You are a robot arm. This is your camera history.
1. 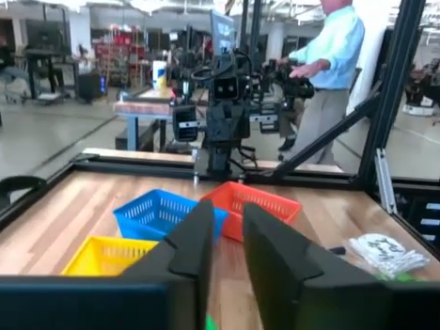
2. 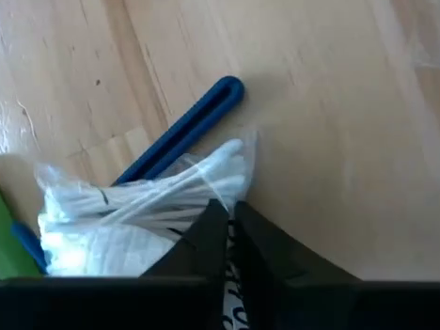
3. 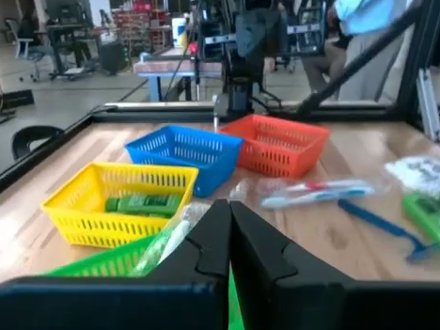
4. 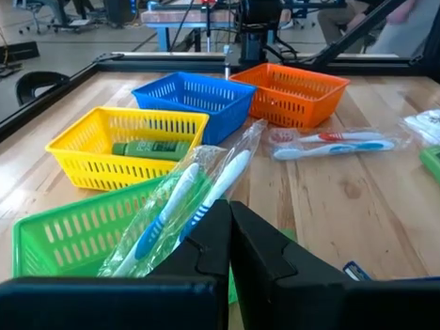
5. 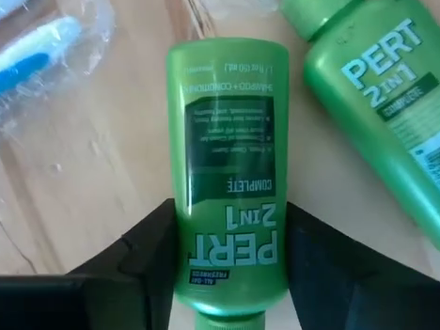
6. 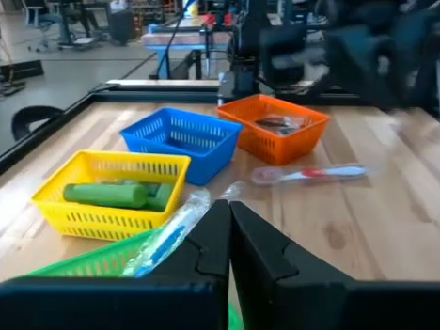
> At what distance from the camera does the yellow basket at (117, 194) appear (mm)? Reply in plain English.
Its depth is about 316 mm.
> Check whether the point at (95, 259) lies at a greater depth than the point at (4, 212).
no
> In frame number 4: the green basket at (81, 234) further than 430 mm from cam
no
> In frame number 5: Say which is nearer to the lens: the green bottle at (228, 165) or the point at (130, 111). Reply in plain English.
Pretty sure it's the green bottle at (228, 165).
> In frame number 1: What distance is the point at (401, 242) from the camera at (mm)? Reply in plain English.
About 554 mm.
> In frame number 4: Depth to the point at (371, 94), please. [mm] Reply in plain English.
Close to 566 mm.
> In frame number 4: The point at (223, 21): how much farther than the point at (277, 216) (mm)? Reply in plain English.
It's 1208 mm farther away.
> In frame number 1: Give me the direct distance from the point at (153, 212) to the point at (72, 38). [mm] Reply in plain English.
4072 mm
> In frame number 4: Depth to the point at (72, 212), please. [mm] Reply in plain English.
It's roughly 225 mm from the lens.
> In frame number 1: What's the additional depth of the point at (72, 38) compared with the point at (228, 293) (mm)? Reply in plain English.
3371 mm, approximately.
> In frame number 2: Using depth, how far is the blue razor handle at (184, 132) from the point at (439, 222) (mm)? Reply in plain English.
It's about 87 mm.
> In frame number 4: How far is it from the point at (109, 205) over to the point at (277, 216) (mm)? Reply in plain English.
It's about 157 mm.
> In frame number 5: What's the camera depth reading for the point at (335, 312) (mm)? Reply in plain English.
The camera is 67 mm from the point at (335, 312).
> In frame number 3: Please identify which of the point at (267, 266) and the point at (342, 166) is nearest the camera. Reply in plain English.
The point at (267, 266) sits closer.
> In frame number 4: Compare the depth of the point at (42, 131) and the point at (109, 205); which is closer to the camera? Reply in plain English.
It's the point at (109, 205).
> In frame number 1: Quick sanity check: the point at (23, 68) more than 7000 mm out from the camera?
no
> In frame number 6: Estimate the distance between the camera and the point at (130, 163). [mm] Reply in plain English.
Close to 373 mm.
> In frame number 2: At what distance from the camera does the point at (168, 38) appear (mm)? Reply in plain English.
That's 111 mm.
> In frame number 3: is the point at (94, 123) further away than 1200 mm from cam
no
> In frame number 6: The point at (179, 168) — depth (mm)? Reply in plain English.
368 mm from the camera.
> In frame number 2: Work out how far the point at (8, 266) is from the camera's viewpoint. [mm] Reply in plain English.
The point at (8, 266) sits about 126 mm away.
